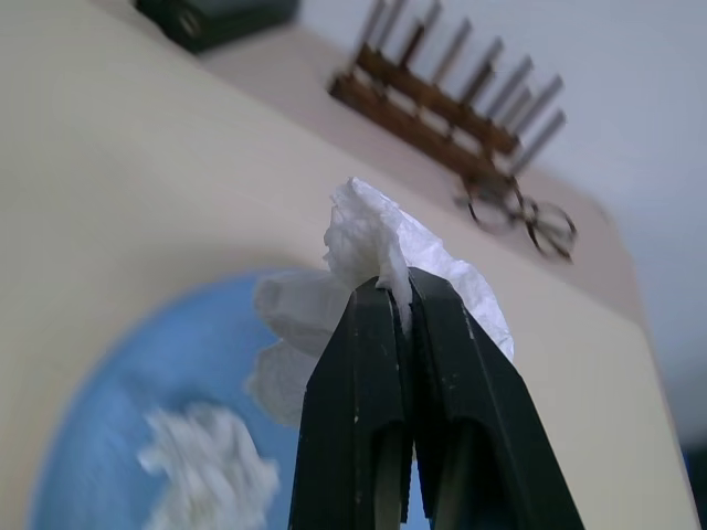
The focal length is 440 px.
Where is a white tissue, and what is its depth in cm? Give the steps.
Location: (224, 486)
Opposite edges: (143, 467), (276, 467)
Size in the image = 276 - 143 = 133 px
Physical size ≈ 5.1 cm
Depth = focal length × physical size / size in the image = 440 × 5.1 / 133 = 16.9 cm
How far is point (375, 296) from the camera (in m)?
0.077
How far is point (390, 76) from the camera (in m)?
0.481
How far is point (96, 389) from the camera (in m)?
0.158
